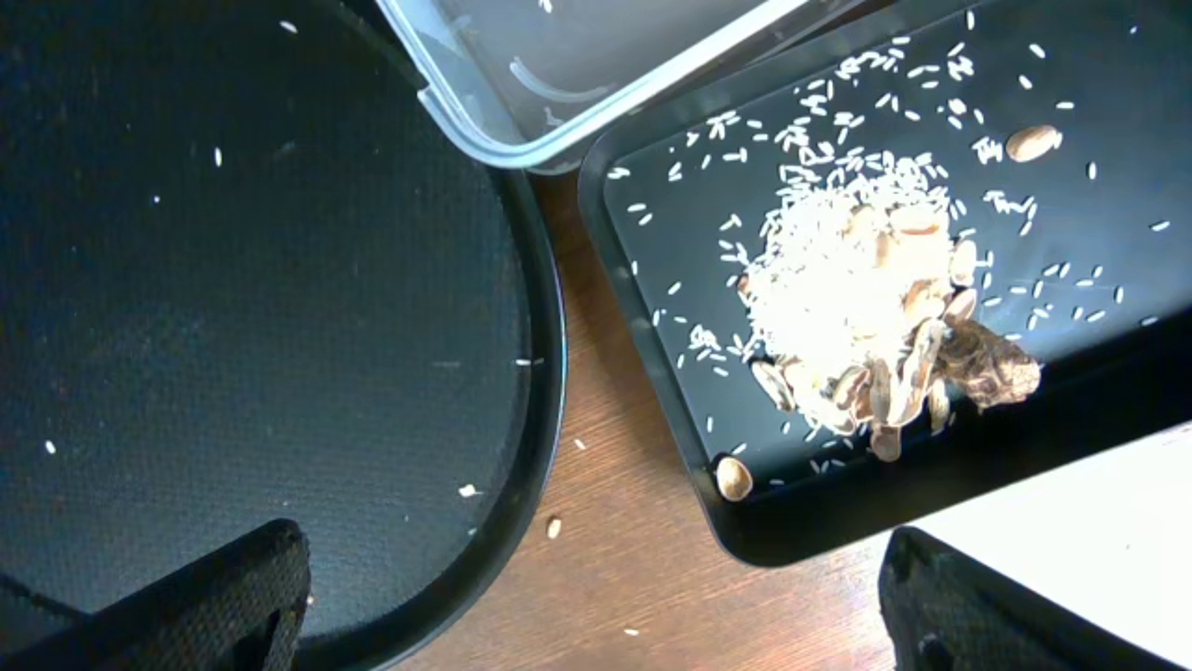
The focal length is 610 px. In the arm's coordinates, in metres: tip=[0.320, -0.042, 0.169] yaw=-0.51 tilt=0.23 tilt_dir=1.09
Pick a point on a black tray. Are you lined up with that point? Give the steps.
Black tray: pixel (1110, 397)
Going straight down, the gripper lands at: (596, 331)
Offset right in the image ≈ 0.219 m
Offset up in the image ≈ -0.024 m
Image right, in the arm's axes = (cos(yaw), sin(yaw)) = (cos(-0.51), sin(-0.51)) = (0.873, -0.488)
Image up, in the arm's axes = (-sin(yaw), cos(yaw)) = (0.488, 0.873)
Move = offset right × image right + offset up × image up = 0.219 × (0.873, -0.488) + (-0.024) × (0.488, 0.873) = (0.179, -0.128) m
New position = tip + move = (0.320, -0.042) + (0.179, -0.128) = (0.499, -0.170) m
Distance to move = √(0.179² + (-0.128)²) = 0.220 m
Lined up (within 0.02 m)? 0.220 ≥ 0.02, so no
